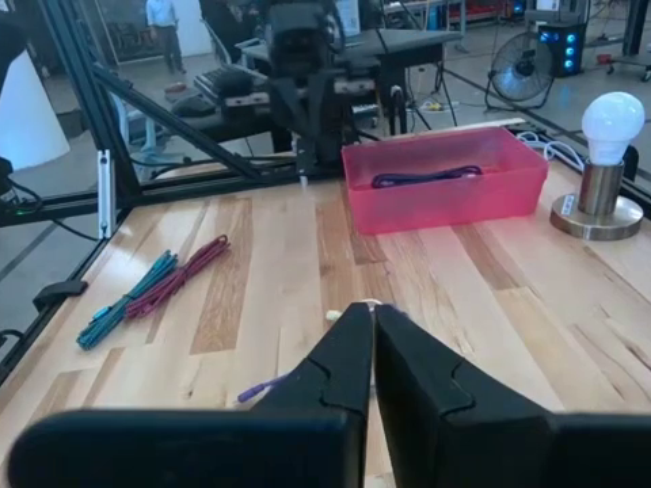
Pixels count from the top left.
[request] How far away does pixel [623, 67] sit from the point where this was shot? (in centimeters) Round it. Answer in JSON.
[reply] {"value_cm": 415}
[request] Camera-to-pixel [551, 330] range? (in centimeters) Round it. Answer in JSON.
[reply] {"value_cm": 39}
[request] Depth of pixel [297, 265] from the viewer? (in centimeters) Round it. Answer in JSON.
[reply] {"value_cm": 53}
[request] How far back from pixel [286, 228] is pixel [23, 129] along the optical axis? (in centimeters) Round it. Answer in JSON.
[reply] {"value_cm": 271}
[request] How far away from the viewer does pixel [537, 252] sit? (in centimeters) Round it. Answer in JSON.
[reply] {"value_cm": 49}
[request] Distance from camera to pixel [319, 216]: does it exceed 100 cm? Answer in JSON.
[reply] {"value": false}
